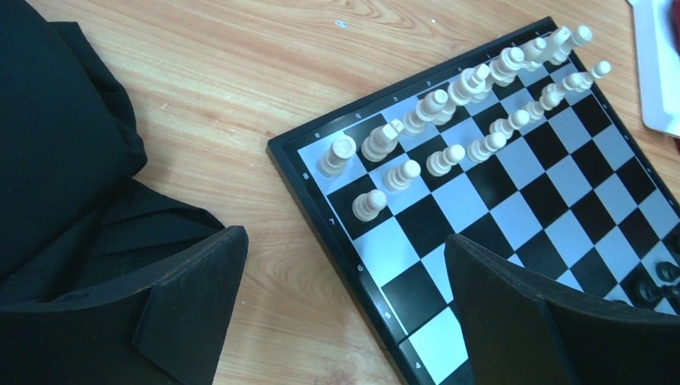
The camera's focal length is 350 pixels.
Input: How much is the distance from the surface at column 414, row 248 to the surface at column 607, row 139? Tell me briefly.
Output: About 20.3 cm, straight-line.
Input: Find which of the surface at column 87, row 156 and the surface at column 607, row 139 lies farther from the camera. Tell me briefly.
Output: Probably the surface at column 607, row 139.
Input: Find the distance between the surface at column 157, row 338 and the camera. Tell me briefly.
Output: 8.2 cm, roughly.
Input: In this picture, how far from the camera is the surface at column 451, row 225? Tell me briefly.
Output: About 22.4 cm.
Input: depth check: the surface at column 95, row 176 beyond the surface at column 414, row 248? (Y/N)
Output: N
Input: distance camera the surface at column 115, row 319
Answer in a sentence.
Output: It's 6.7 cm away.
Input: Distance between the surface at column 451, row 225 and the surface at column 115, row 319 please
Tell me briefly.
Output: Roughly 19.4 cm in a straight line.
